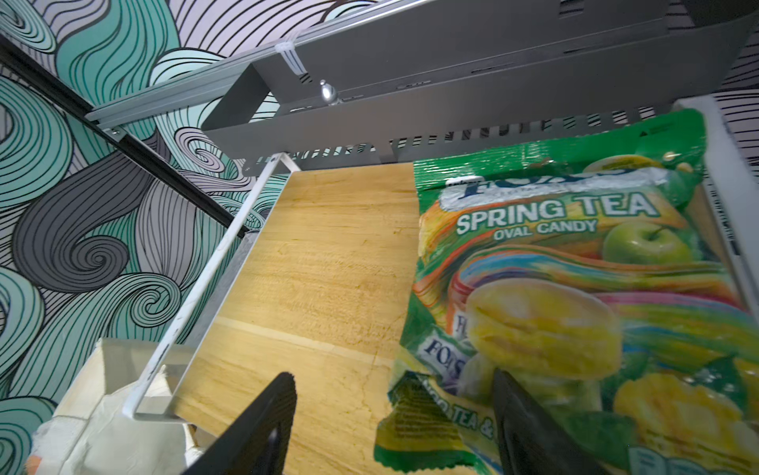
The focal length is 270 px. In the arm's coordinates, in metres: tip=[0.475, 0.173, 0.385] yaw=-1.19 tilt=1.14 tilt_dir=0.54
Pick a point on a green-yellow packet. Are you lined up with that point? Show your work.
Green-yellow packet: at (554, 267)
Spot straight below the gripper: (397, 392)
Error right in the image ≈ 0.065 m
Error up in the image ≈ 0.033 m
Image right, in the arm's axes = (cos(yaw), sin(yaw)) = (cos(-1.19), sin(-1.19)) = (0.372, -0.928)
Image up, in the arm's axes = (-sin(yaw), cos(yaw)) = (0.928, 0.372)
Move = error right · image right + error up · image up = 0.065 · (0.372, -0.928) + 0.033 · (0.928, 0.372) = (0.055, -0.048) m
Target = tip + move = (0.475, 0.173) + (0.055, -0.048) = (0.530, 0.125) m
Length of the move = √(0.055² + (-0.048)²) = 0.073 m
Lined up (within 0.02 m)? 0.073 ≥ 0.02, so no
